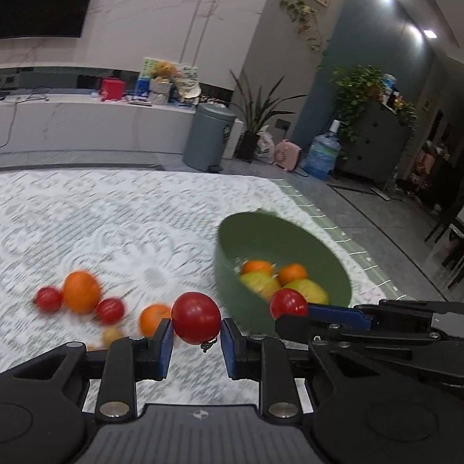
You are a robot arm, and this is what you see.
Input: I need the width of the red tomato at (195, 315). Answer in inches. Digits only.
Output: 1.0
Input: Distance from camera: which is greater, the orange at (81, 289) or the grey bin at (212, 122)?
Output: grey bin
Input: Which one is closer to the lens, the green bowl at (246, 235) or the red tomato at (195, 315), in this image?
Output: red tomato
